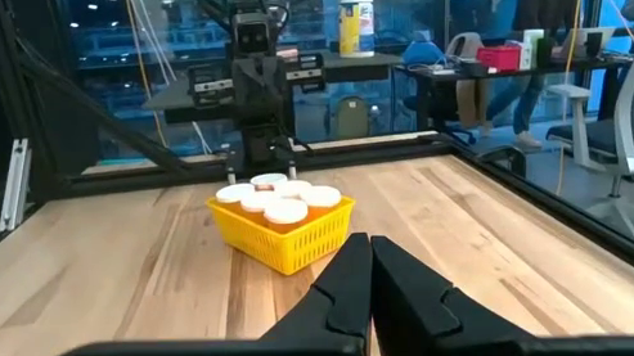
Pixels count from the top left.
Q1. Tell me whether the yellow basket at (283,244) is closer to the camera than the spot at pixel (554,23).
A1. Yes

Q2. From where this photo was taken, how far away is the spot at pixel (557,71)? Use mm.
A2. I'd say 2373 mm.

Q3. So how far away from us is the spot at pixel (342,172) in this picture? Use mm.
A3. That's 741 mm.

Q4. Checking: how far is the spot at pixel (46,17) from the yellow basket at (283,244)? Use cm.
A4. It's about 300.9 cm.

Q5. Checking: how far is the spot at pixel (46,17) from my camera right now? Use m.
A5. It's about 2.675 m away.

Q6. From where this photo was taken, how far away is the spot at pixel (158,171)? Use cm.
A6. 76.5 cm, roughly.

